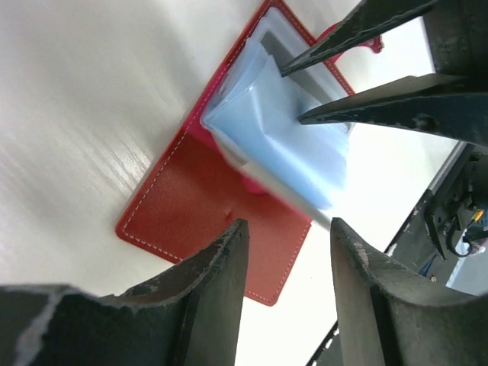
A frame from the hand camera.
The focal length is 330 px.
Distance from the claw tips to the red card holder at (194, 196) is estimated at 53 millimetres.
